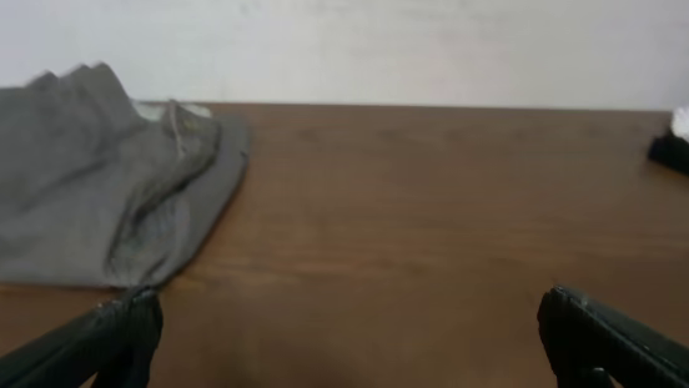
the darker grey garment @ <129, 220> forward distance from tips along the gripper's axis = 17.7 centimetres
the darker grey garment @ <129, 220> side relative to gripper (left/right) = Left
